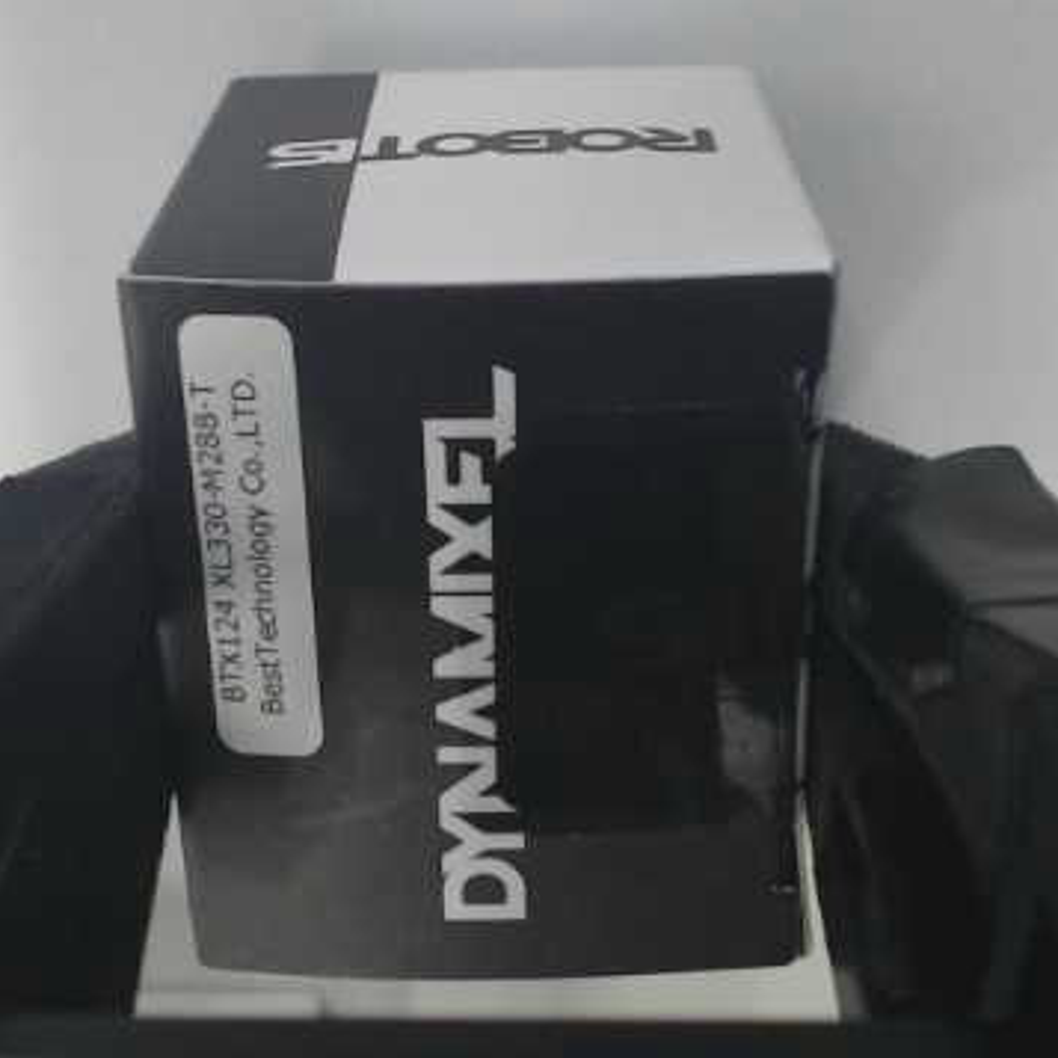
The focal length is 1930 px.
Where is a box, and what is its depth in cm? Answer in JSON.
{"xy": [475, 336], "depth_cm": 11.7}
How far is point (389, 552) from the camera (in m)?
0.12
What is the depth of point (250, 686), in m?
0.13
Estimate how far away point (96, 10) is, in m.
0.18
